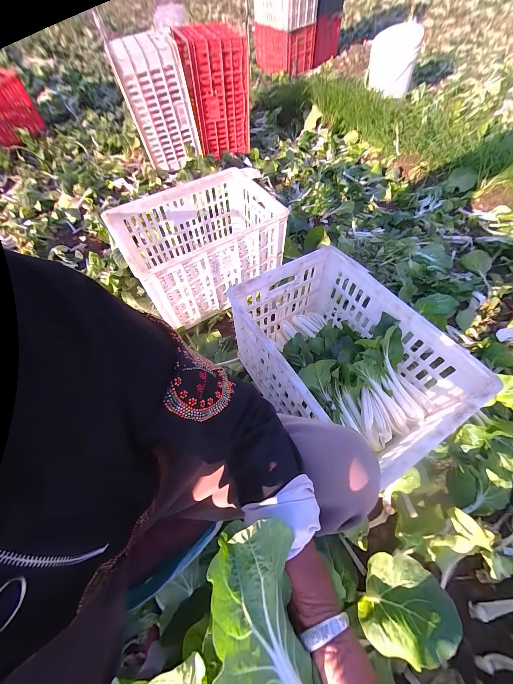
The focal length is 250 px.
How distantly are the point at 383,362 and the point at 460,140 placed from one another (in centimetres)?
144.7

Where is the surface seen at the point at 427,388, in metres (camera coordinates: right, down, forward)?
(0.424, 0.116, 0.611)

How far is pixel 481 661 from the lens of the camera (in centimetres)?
49.4

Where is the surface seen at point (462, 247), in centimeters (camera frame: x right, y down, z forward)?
(95.2, -43.7, 113.6)

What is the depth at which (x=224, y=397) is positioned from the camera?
0.825 feet

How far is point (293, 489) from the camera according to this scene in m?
0.263

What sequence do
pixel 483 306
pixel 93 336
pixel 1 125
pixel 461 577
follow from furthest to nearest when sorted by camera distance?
pixel 1 125
pixel 483 306
pixel 461 577
pixel 93 336

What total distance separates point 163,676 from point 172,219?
1.020 meters

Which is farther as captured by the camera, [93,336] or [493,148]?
[493,148]

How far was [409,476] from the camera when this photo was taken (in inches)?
21.38

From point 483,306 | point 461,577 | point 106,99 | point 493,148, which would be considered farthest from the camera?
point 106,99

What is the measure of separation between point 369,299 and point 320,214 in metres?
0.741

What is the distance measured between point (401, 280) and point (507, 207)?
788 millimetres

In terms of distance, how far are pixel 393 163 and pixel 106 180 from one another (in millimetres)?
1668

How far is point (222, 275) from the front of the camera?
0.810m

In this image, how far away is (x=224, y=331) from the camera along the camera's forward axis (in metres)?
0.935

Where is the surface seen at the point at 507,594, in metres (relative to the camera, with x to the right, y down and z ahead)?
(0.536, 0.540, 0.526)

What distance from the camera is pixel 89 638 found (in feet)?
0.987

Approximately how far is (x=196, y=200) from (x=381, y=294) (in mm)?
725

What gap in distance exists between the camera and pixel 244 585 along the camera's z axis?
0.209m

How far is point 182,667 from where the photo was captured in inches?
7.01

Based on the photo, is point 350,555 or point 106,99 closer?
point 350,555
